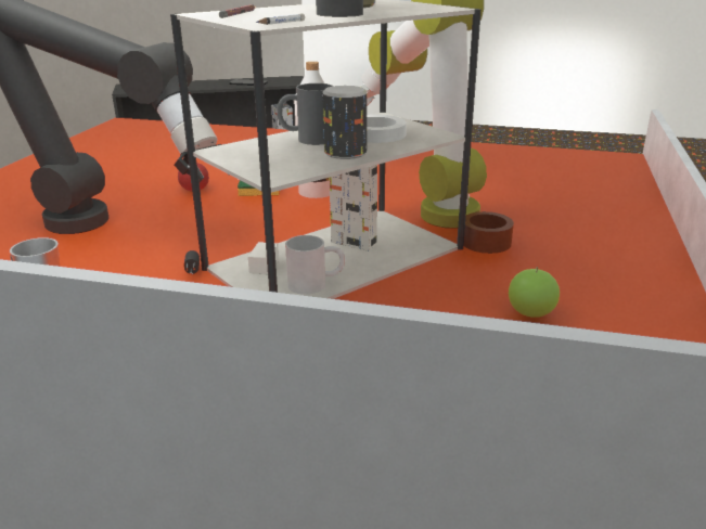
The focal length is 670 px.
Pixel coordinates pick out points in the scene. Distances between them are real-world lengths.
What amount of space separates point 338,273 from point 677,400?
0.75 meters

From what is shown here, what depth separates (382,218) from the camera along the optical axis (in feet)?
4.85

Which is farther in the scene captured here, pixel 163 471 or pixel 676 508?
pixel 163 471

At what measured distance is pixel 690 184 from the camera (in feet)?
4.48

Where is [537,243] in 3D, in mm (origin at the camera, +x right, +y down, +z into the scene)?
(383, -44, 1371)

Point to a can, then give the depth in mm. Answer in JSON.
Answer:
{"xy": [345, 121], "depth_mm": 1095}

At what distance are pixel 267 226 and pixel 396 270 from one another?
322 millimetres

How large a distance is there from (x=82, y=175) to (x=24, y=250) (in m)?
0.31

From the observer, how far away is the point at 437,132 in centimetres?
127.3

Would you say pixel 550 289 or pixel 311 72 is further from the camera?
pixel 311 72

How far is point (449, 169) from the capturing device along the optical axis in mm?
1388

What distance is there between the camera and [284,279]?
1.23 m

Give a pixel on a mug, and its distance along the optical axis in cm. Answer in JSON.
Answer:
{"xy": [306, 113], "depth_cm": 118.0}

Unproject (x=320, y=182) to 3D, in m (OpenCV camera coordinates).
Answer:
(-0.077, -0.196, 1.593)

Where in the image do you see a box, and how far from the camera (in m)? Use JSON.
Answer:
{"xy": [355, 208], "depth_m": 1.300}

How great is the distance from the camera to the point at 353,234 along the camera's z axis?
52.30 inches

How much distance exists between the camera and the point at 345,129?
1.10 meters

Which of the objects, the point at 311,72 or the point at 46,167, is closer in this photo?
the point at 46,167

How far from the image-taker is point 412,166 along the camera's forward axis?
181.9 centimetres

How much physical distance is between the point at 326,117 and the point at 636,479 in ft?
2.41
